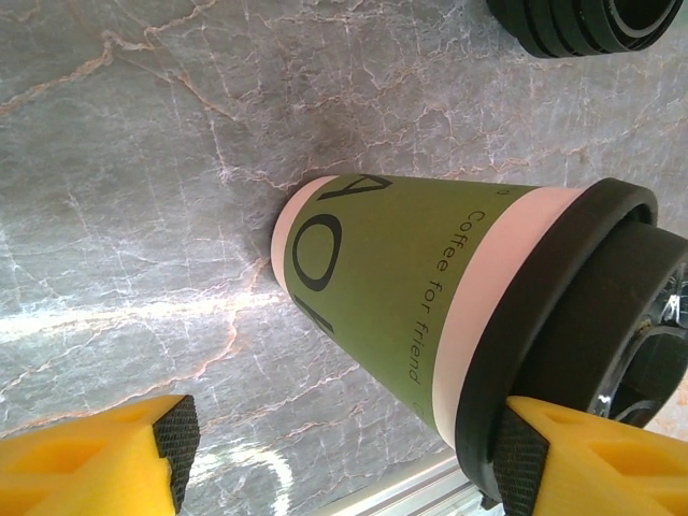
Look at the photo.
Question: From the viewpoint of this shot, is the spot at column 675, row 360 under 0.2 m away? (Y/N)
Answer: Y

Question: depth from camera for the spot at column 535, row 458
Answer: 0.074 m

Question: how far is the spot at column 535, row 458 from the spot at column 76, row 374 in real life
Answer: 0.153 m

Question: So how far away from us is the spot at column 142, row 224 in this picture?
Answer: 0.149 m

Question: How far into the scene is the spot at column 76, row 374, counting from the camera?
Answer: 0.153 m

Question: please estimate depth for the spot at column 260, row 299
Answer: 0.187 m

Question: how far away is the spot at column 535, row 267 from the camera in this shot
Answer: 0.084 m

